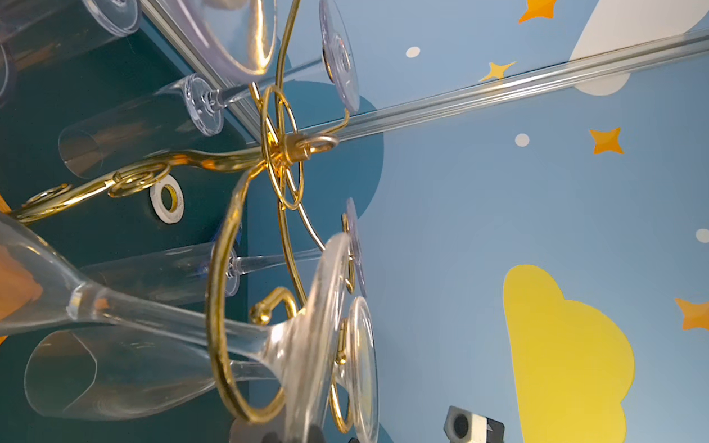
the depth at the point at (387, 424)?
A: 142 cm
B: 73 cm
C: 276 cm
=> B
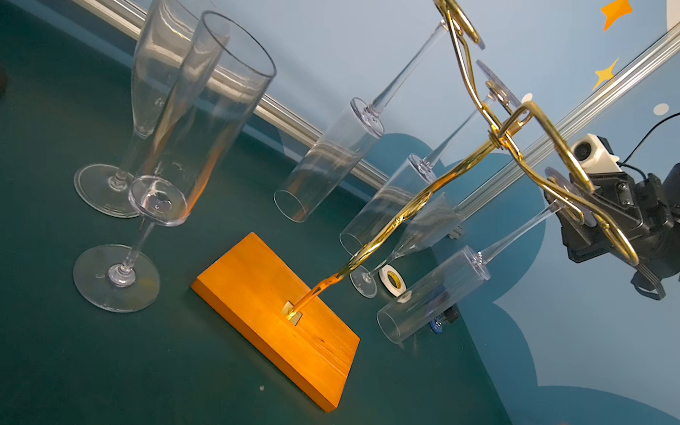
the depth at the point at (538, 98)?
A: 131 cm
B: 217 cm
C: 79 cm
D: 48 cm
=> C
